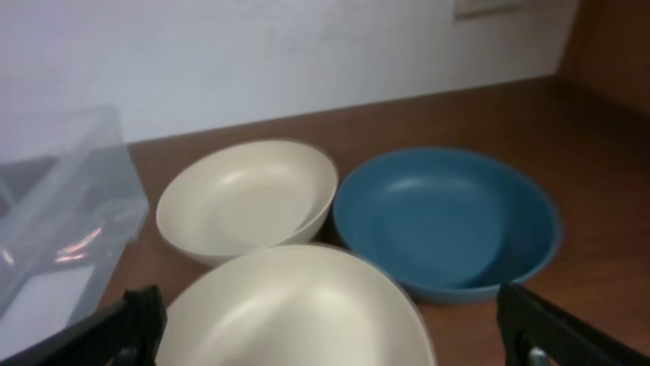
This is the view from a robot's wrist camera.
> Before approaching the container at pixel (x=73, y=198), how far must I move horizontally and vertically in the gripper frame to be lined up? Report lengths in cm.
23.5cm left and 7.1cm down
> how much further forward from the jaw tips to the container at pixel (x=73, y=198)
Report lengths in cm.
about 19.9cm
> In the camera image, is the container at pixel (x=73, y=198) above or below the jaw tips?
above
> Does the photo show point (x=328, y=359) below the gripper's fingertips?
yes
